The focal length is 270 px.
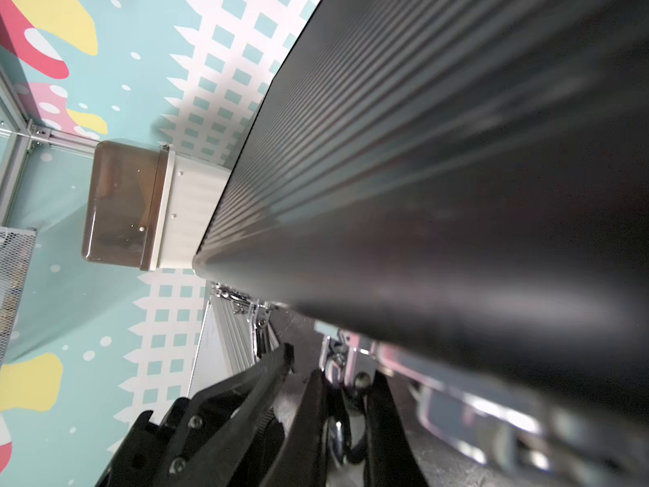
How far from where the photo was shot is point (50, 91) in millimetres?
582

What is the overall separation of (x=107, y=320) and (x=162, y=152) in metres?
0.485

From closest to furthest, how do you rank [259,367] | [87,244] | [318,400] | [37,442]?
1. [318,400]
2. [259,367]
3. [87,244]
4. [37,442]

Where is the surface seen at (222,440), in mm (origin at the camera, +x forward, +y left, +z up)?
(114, 40, -74)

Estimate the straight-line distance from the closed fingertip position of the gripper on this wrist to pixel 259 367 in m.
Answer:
0.055

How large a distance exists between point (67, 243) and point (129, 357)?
11.54 inches

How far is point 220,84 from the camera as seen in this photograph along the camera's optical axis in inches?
21.81

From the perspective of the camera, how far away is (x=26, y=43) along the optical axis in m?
0.487

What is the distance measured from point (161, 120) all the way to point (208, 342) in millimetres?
538

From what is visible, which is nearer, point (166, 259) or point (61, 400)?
point (166, 259)

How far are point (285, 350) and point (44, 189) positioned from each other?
0.868 metres

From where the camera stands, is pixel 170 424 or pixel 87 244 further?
pixel 87 244

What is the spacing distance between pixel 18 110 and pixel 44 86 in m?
0.093

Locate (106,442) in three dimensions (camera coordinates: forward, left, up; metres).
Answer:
(0.641, 0.477, -0.409)

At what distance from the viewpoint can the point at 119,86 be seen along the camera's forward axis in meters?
0.570

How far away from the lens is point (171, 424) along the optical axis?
5.89 inches

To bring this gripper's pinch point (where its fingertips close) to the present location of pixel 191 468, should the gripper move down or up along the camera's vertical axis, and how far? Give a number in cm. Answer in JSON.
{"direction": "down", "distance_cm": 3.4}

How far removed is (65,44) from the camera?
0.487 metres

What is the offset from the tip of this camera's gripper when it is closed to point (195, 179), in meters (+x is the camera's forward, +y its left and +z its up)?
(0.353, 0.213, 0.145)

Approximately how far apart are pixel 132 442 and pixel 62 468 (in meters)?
0.717

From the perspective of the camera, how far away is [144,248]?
442 mm

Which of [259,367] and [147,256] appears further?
[147,256]

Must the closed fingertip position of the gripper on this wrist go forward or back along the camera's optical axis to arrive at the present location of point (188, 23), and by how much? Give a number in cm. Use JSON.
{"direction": "forward", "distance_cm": 34.5}

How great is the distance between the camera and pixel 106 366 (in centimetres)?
66.9

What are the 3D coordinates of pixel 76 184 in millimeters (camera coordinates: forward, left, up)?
(723, 621, 140)

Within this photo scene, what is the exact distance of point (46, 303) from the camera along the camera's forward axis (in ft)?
2.111

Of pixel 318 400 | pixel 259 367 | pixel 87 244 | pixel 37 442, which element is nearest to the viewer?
pixel 318 400
